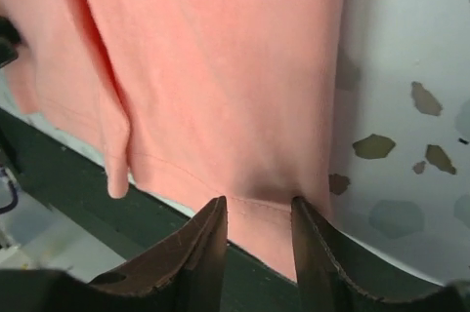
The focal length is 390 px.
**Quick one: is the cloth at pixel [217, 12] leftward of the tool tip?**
Yes

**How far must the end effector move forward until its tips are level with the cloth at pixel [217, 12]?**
1 in

